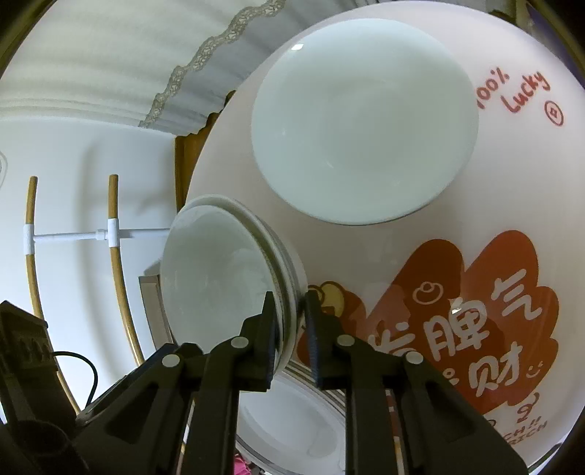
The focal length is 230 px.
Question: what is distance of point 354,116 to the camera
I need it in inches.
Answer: 5.2 inches

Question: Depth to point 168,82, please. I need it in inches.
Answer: 31.2 inches

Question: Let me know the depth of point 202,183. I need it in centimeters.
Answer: 23.7 centimeters

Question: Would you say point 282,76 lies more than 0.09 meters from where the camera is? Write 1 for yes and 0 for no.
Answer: 1

